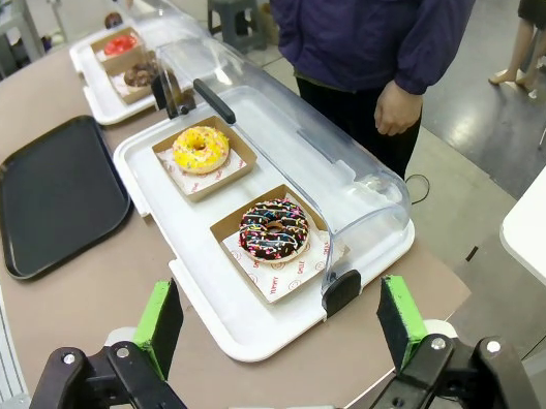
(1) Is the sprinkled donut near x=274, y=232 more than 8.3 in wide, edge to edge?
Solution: No.
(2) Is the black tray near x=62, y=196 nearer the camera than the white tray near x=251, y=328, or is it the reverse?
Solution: The white tray.
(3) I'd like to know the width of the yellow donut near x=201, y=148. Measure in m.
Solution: 0.094 m.
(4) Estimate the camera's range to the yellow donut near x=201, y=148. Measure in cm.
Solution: 61.2 cm.
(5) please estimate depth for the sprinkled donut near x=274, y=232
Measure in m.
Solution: 0.482 m.
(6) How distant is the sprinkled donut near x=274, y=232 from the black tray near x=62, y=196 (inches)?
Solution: 16.0 in.
